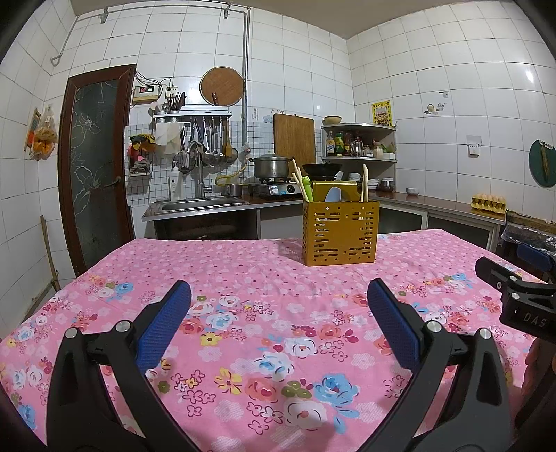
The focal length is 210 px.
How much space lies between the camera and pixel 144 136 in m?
1.135

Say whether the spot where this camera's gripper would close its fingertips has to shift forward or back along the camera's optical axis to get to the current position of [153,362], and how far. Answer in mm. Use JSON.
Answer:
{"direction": "back", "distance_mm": 69}

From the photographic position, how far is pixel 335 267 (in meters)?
0.412

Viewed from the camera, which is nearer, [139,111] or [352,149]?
[139,111]

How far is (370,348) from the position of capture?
19.6cm

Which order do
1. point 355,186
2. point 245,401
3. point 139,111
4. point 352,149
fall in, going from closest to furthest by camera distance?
point 245,401 < point 355,186 < point 139,111 < point 352,149

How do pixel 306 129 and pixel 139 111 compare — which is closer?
pixel 139 111

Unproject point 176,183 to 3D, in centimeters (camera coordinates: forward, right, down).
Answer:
(138.2, -71.9, -26.5)

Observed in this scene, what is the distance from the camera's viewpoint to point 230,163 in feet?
5.277

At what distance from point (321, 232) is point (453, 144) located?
1765mm

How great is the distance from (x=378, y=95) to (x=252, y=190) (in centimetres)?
171.5

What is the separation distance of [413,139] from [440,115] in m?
0.377

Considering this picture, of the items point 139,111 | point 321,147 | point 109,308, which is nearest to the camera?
point 109,308

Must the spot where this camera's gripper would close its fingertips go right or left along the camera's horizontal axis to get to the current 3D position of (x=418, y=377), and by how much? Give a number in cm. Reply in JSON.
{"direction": "right", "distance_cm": 4.2}

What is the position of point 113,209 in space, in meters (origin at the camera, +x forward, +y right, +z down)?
(1.258, -1.223, -0.086)

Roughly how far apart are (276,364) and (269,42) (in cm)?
230.0

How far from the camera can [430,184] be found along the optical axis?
155.4cm

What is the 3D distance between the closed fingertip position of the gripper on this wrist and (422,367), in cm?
9.9

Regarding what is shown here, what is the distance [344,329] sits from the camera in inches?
9.26

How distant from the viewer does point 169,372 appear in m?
0.158

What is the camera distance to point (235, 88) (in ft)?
4.860

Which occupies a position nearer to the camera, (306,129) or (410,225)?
(410,225)

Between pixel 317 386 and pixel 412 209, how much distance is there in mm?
1400

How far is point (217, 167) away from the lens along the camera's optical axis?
61.25 inches

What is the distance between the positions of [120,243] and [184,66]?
147.1 centimetres

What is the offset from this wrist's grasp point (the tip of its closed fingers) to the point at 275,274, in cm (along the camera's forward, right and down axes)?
(26.0, -0.4, 6.3)

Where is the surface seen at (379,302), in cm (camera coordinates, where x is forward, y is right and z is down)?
(9.3, 5.0, 4.0)
